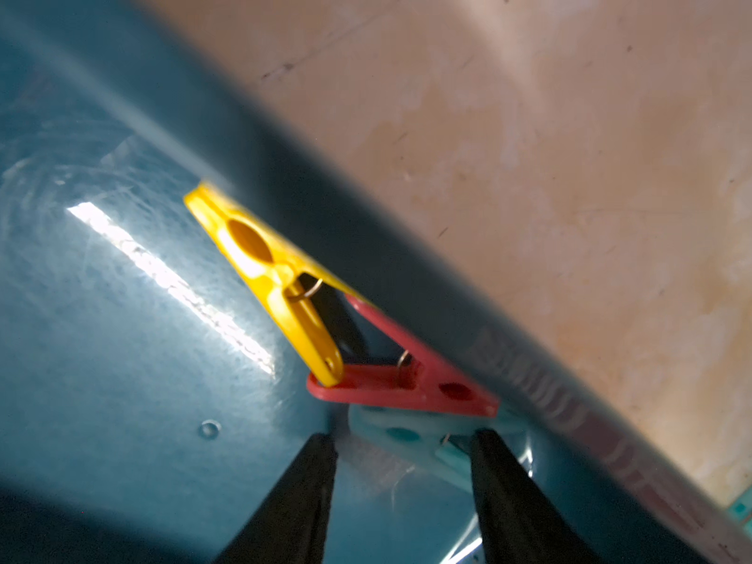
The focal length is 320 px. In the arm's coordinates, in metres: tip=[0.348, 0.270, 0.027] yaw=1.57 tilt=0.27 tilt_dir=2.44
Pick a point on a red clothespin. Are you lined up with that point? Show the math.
Red clothespin: pixel (409, 385)
Going straight down, the gripper lands at: (396, 443)
Gap right in the picture ≈ 0.003 m
Gap up in the picture ≈ 0.022 m
Picture right, in the arm's axes = (cos(yaw), sin(yaw)) = (cos(1.57), sin(1.57)) = (0.001, 1.000)
Picture up, in the arm's axes = (-sin(yaw), cos(yaw)) = (-1.000, 0.001)
Move = gap right × picture right + gap up × picture up = 0.003 × (0.001, 1.000) + 0.022 × (-1.000, 0.001) = (-0.022, 0.003) m
Goal = tip + move = (0.348, 0.270) + (-0.022, 0.003) = (0.326, 0.273) m
Length of the move = √((-0.022)² + 0.003²) = 0.022 m
Lined up (within 0.02 m)? 0.022 ≥ 0.02, so no
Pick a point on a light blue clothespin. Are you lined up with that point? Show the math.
Light blue clothespin: pixel (399, 435)
Going straight down, the gripper lands at: (396, 443)
Gap right in the picture ≈ 0.001 m
Gap up in the picture ≈ 0.003 m
Picture right, in the arm's axes = (cos(yaw), sin(yaw)) = (cos(1.57), sin(1.57)) = (0.001, 1.000)
Picture up, in the arm's axes = (-sin(yaw), cos(yaw)) = (-1.000, 0.001)
Move = gap right × picture right + gap up × picture up = 0.001 × (0.001, 1.000) + 0.003 × (-1.000, 0.001) = (-0.003, 0.001) m
Goal = tip + move = (0.348, 0.270) + (-0.003, 0.001) = (0.345, 0.271) m
Length of the move = √((-0.003)² + 0.001²) = 0.003 m
Lined up (within 0.02 m)? 0.003 < 0.02, so yes
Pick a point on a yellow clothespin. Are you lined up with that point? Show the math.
Yellow clothespin: pixel (262, 264)
Going straight down, the gripper lands at: (396, 443)
Gap right in the picture ≈ -0.033 m
Gap up in the picture ≈ 0.057 m
Picture right, in the arm's axes = (cos(yaw), sin(yaw)) = (cos(1.57), sin(1.57)) = (0.001, 1.000)
Picture up, in the arm's axes = (-sin(yaw), cos(yaw)) = (-1.000, 0.001)
Move = gap right × picture right + gap up × picture up = -0.033 × (0.001, 1.000) + 0.057 × (-1.000, 0.001) = (-0.057, -0.033) m
Goal = tip + move = (0.348, 0.270) + (-0.057, -0.033) = (0.291, 0.237) m
Length of the move = √((-0.057)² + (-0.033)²) = 0.066 m
Lined up (within 0.02 m)? 0.066 ≥ 0.02, so no
